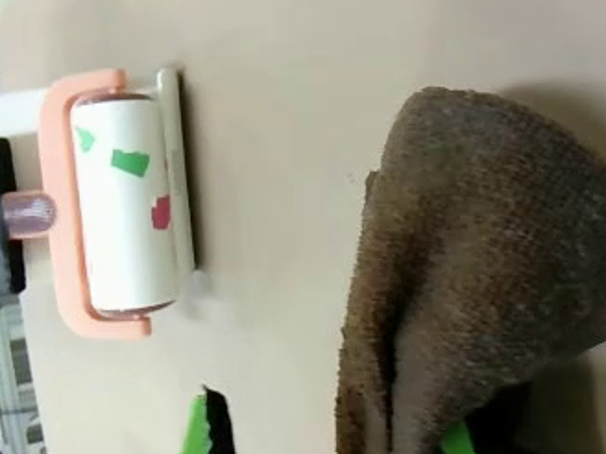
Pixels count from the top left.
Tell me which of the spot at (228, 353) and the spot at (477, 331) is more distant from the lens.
the spot at (228, 353)
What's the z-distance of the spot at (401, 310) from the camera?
5.4 inches
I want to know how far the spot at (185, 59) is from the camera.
13.5 inches
